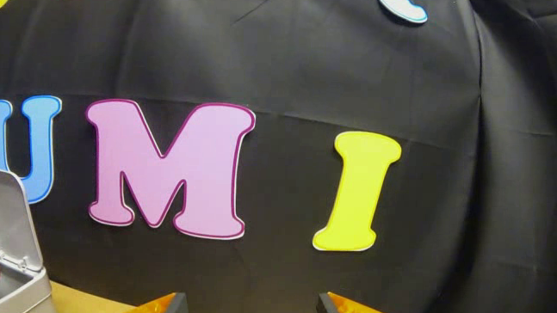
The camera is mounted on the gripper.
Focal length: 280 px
The depth of the point at 397,144 is 58.4 cm.
The depth at the point at 335,95 is 55.0 cm.
The point at 287,167 is at a depth of 55.3 cm.
The 3D distance between the point at 397,144 and the point at 89,284 comes to 91.1 cm.
The distance between the lens and the point at 217,168 is 52.9 cm.
